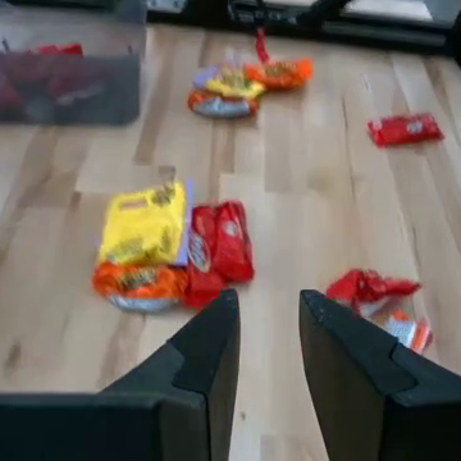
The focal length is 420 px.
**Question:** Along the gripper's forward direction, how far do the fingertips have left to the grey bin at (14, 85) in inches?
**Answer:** 12.3 inches.

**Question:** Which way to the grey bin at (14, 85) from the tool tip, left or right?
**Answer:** Left.

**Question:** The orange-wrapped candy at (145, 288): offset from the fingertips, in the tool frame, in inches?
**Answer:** 2.9 inches left, then 3.4 inches down, then 6.9 inches forward.

